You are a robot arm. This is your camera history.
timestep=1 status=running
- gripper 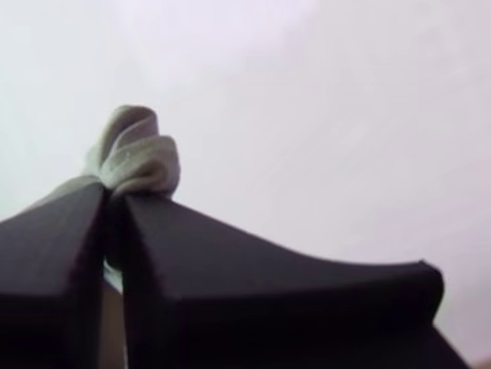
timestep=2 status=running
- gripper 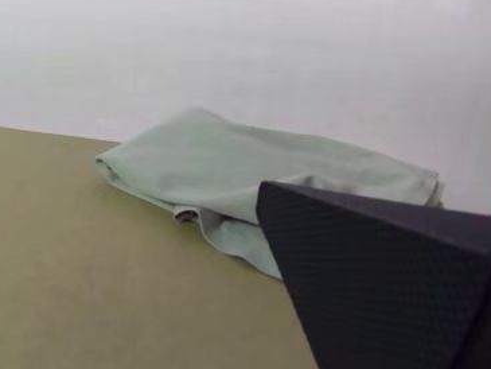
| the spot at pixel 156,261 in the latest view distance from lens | 34.6 centimetres |
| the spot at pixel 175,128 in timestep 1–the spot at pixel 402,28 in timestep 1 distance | 36.4 centimetres |
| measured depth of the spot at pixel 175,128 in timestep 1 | 69.6 centimetres |
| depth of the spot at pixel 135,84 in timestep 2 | 55.6 centimetres |
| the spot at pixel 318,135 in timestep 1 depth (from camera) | 64.6 centimetres |
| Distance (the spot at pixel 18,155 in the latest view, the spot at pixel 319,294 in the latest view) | 46.4 centimetres |
